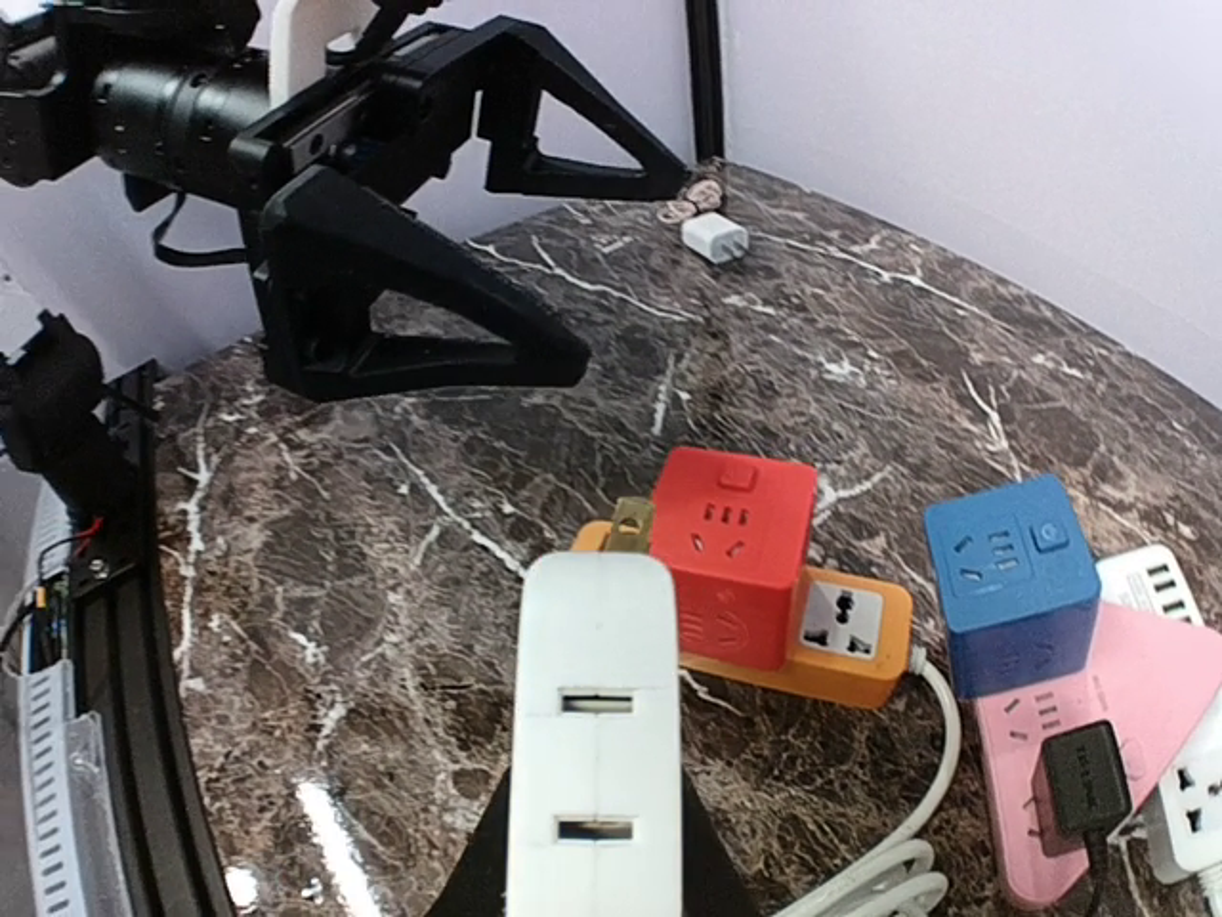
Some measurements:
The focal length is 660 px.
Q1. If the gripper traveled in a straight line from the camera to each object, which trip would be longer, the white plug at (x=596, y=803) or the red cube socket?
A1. the red cube socket

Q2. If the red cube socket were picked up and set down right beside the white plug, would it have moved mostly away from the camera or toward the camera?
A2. toward the camera

